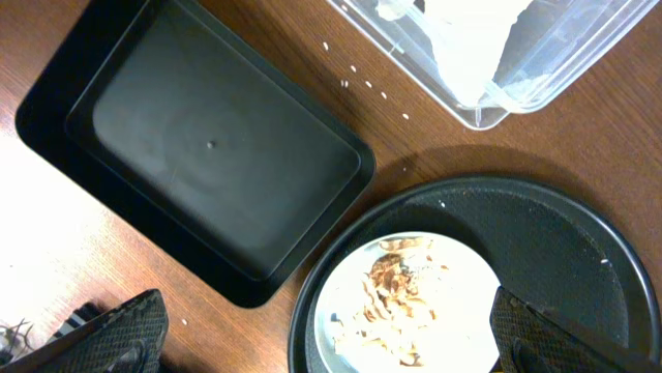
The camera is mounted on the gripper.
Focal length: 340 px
<question>Along the direction of approach, how far does the black tray @ (161, 114) lie ahead of the tips (cm)? Reply in plain English.</question>
<answer>Moving straight along its axis, the tool tip reaches the level of the black tray @ (161, 114) after 24.9 cm.</answer>
<question>left or right of the gripper, the black tray @ (161, 114)? Reply in plain English.</question>
<answer>To line up with the black tray @ (161, 114), the gripper must shift left.</answer>
